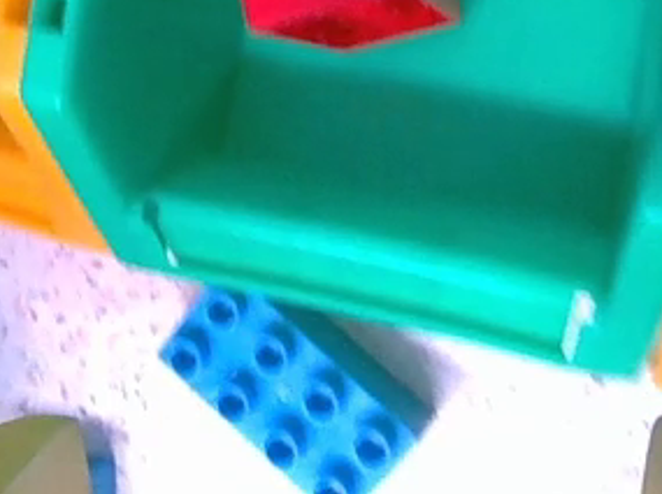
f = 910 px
What would the blue plate measure tip to tip? Measure in centimetres.
6.2

I'm about to grab the blue plate. How wide is it? Measure in centimetres.
3.5

Hey, which is nearer the camera, the green bin or the blue plate?
green bin

